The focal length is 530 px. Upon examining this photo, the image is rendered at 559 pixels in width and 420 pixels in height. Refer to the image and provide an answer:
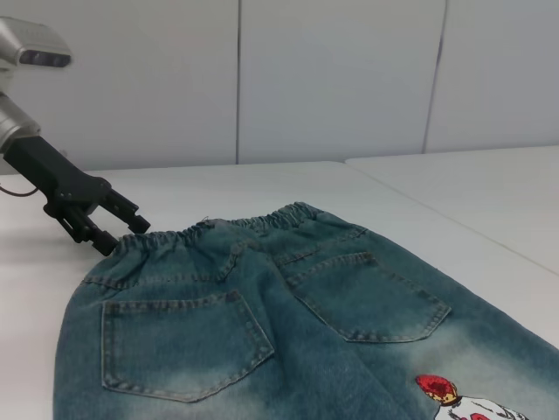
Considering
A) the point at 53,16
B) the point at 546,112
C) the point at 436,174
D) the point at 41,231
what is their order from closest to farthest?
the point at 41,231 → the point at 53,16 → the point at 436,174 → the point at 546,112

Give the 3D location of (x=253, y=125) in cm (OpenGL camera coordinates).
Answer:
(-5.6, 15.2, -93.7)

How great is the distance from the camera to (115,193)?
1.945ft

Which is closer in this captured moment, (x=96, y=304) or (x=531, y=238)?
(x=96, y=304)

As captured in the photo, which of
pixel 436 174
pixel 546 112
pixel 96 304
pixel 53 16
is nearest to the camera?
pixel 96 304

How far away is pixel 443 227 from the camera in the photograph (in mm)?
702

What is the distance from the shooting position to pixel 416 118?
105.3cm

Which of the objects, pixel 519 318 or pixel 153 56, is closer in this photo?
pixel 519 318

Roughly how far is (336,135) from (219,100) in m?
0.238

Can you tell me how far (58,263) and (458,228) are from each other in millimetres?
485

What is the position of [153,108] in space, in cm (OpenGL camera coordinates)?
(-21.5, 16.7, -86.6)

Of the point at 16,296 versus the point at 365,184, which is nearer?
the point at 16,296

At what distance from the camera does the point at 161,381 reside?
37.9 cm

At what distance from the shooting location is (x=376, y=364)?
412 mm

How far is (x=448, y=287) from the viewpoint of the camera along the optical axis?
1.754 feet

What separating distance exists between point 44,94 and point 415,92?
0.654 m

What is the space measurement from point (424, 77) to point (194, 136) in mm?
455

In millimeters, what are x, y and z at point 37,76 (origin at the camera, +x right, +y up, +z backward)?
(-367, 199, -790)

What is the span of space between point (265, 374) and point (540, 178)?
0.765 metres

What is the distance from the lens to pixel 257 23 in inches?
34.10

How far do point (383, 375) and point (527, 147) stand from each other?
0.960 m

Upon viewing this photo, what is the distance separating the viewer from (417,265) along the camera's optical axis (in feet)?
1.895

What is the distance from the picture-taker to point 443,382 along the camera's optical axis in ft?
1.301
